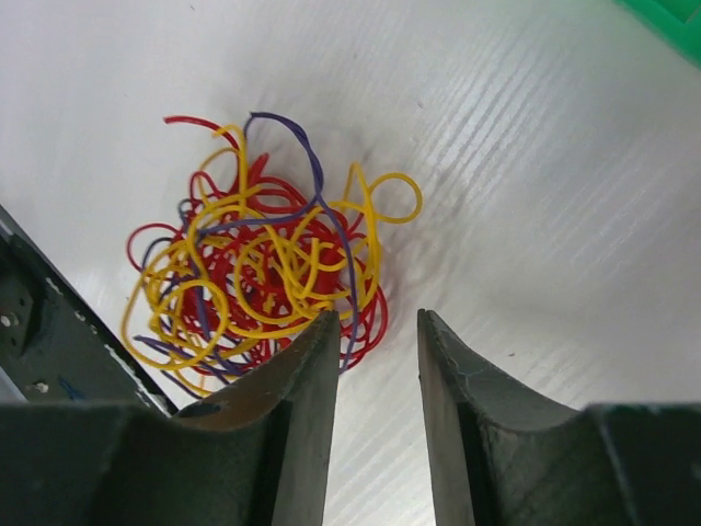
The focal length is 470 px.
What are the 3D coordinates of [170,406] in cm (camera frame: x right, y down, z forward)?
(-11.1, 8.8, 29.8)

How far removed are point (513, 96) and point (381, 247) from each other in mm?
76

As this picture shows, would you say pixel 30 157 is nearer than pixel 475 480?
No

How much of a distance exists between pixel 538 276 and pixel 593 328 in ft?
0.084

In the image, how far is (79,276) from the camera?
32.1cm

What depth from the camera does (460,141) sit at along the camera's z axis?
171mm

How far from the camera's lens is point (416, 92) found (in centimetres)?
17.6

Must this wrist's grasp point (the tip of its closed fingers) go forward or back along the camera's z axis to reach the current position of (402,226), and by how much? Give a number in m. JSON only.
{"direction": "forward", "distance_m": 0.041}

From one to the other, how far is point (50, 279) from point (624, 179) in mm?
353

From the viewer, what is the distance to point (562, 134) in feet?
0.500

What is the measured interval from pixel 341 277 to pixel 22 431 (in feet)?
0.492

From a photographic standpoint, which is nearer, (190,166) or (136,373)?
(190,166)

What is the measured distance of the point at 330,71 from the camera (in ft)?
0.634

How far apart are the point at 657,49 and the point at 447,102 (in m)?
0.067

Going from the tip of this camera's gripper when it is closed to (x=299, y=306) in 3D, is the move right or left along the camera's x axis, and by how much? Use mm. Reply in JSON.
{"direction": "left", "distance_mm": 27}

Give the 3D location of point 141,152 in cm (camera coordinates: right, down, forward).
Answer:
(-11.3, -6.0, 26.3)

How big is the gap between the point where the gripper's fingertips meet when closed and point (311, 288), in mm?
33

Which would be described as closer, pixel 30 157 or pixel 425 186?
pixel 425 186

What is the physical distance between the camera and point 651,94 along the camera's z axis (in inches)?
5.40

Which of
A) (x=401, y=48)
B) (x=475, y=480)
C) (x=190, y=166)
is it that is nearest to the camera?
(x=475, y=480)

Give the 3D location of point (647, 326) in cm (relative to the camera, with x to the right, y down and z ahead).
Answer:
(9.8, 2.1, 14.9)

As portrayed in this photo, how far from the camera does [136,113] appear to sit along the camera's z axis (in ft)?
0.851

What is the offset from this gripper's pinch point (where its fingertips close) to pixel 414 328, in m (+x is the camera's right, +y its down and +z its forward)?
(0.019, 0.010, 0.046)

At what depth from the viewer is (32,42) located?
0.295m

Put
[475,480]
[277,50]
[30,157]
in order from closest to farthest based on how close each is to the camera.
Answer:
1. [475,480]
2. [277,50]
3. [30,157]

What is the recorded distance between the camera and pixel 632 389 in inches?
6.14
